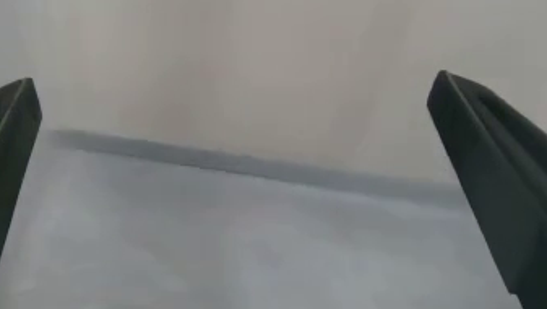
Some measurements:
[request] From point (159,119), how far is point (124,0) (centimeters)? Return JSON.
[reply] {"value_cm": 19.4}
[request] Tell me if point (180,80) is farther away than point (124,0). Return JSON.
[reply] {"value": true}
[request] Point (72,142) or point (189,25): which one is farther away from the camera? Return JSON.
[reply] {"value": "point (72,142)"}
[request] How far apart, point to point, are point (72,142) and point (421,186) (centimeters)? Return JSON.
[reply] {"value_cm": 56.6}
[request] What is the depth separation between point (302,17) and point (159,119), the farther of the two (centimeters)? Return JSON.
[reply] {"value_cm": 11.9}
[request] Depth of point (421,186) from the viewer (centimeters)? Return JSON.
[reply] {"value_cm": 90.4}
